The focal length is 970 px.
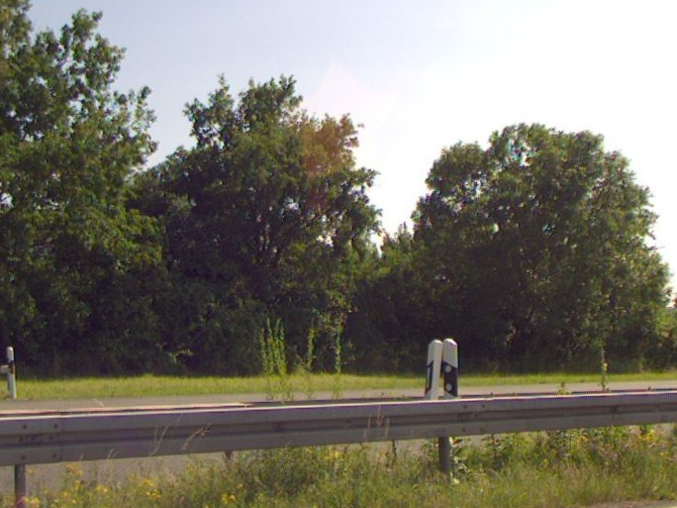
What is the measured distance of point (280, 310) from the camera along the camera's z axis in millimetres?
32620

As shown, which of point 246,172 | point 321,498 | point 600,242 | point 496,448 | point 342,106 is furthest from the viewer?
point 600,242

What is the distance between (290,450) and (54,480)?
259 centimetres

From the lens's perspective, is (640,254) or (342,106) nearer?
(342,106)

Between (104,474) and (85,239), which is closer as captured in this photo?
(104,474)

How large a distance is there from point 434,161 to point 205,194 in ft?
34.2

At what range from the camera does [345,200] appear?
33.0 metres

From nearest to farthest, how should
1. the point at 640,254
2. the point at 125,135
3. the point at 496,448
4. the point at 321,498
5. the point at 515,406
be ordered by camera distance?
the point at 321,498 < the point at 515,406 < the point at 496,448 < the point at 125,135 < the point at 640,254

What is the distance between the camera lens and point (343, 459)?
8524 mm

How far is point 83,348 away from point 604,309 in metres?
22.1

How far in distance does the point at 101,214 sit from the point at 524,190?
1586 centimetres

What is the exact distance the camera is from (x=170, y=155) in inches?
1461

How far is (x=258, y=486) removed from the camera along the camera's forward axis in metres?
7.15

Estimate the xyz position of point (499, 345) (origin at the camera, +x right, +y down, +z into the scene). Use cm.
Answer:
(624, 349, 3931)

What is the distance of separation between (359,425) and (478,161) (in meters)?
33.0

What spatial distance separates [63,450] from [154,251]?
23.0 meters

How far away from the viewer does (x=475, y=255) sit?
37178mm

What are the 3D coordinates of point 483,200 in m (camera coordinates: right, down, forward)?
(5.32, -1.89, 37.66)

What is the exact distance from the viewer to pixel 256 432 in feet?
24.3

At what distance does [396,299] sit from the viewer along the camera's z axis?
40176 millimetres

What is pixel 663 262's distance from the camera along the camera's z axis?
1520 inches

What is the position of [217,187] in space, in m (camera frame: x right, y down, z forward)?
(-4.20, -2.17, 33.20)

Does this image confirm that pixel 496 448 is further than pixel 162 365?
No
